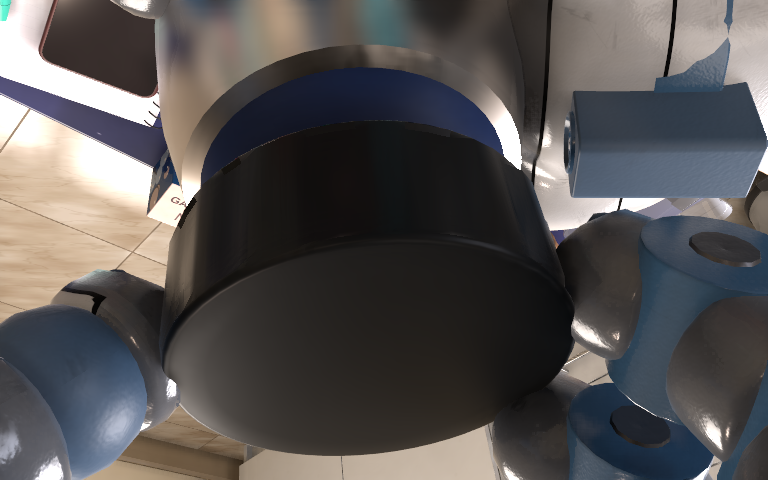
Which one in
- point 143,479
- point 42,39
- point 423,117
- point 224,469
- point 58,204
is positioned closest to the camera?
point 423,117

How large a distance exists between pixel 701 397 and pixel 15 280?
1.95 meters

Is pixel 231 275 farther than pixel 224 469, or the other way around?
pixel 224 469

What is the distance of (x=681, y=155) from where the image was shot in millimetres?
119

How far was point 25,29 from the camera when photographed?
0.43 meters

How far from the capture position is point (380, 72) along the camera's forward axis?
107 millimetres

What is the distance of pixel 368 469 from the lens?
6.783 feet

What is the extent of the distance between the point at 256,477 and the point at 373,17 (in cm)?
254.6

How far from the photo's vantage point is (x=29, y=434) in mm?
79

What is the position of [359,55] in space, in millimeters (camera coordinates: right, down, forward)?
(-4, -28, 106)

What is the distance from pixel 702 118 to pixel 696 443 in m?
0.05

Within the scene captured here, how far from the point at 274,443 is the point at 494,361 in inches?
1.58

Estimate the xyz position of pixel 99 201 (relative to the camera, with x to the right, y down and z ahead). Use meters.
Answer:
(-0.646, -0.087, 1.601)

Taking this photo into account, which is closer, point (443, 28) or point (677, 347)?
point (677, 347)

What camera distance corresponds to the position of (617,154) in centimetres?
12.1

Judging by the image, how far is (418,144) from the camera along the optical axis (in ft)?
0.30

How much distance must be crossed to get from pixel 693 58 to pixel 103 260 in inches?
70.86

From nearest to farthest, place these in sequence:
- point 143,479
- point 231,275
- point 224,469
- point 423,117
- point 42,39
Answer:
point 231,275, point 423,117, point 42,39, point 143,479, point 224,469

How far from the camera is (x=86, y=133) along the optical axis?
1.669 ft

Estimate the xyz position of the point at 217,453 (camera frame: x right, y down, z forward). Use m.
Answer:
(-0.627, 0.805, 2.656)

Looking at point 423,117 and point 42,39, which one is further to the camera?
point 42,39

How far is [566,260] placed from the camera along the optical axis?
9.9cm

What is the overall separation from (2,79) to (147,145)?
0.10 m
